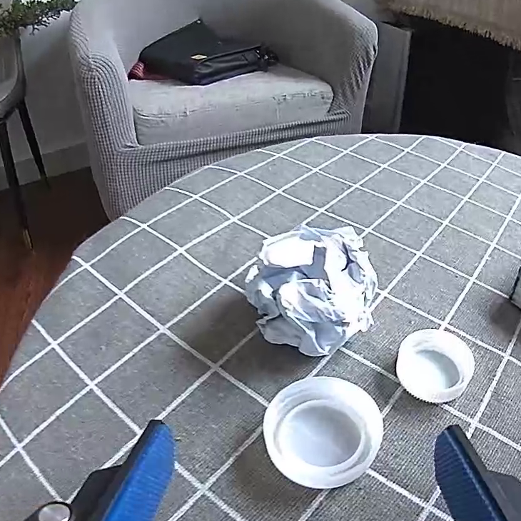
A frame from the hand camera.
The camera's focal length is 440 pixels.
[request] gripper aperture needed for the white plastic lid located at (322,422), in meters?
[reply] It's about 0.041 meters across.
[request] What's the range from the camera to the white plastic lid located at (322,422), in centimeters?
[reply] It's about 15.4 centimeters away.
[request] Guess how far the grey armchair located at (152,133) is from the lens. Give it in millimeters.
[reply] Roughly 837 millimeters from the viewpoint.
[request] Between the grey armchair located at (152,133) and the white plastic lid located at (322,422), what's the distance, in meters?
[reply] Best guess: 0.867 meters.
